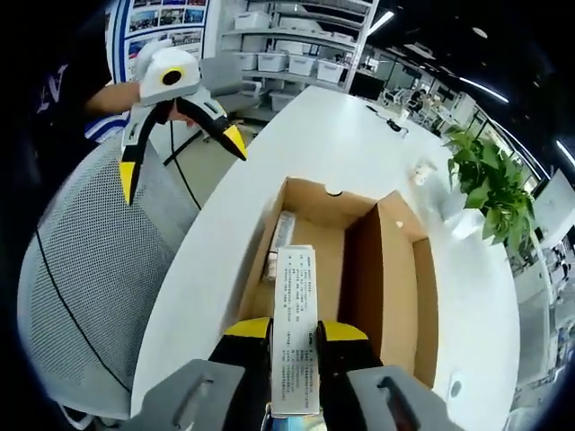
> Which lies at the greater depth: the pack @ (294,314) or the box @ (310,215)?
The box, by depth.
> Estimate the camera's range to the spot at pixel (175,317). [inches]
That's 8.6 inches.
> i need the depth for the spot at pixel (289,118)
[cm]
Depth: 62.7 centimeters.
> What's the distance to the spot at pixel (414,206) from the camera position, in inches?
About 17.9 inches from the camera.
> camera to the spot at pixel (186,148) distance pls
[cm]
It's about 165.2 centimeters away.
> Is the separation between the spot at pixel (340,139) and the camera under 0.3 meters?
No.
